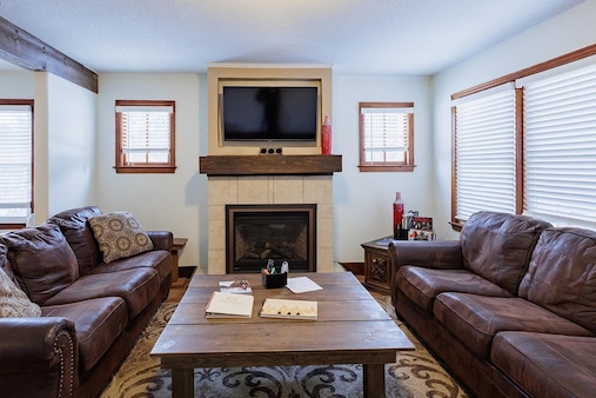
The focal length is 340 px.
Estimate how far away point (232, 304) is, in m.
2.02
